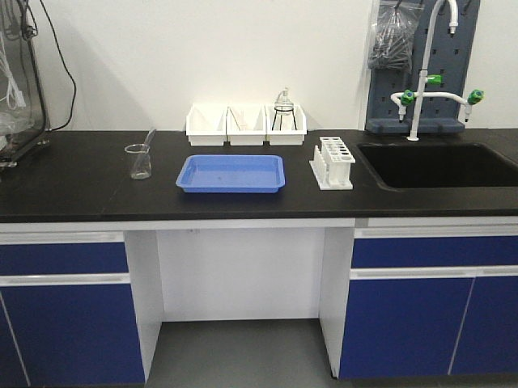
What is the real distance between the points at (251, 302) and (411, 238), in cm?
78.7
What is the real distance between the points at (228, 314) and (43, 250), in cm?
84.3
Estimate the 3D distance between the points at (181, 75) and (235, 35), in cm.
27.8
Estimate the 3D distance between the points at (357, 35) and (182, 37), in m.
0.714
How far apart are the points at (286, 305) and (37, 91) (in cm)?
138.2
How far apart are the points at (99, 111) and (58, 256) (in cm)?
80.1
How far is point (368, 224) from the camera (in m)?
1.157
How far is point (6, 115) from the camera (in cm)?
168.6
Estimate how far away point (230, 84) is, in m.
1.690
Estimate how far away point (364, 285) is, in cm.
125.8
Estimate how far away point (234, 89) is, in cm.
169.6
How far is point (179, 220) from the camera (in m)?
1.137
